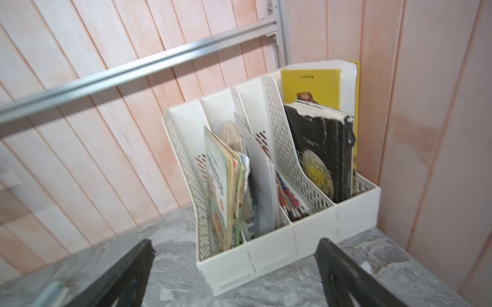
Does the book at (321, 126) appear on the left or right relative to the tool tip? Right for the book at (321, 126).
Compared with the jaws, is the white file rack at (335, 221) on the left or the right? Pretty sure it's right.
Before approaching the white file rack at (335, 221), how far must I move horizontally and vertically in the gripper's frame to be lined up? Move the gripper 16.4 centimetres to the right and 13.8 centimetres down.
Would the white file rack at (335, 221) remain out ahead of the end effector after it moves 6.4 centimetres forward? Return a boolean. true
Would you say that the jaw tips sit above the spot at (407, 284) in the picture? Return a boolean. True.
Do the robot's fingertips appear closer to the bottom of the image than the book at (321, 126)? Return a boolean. True.
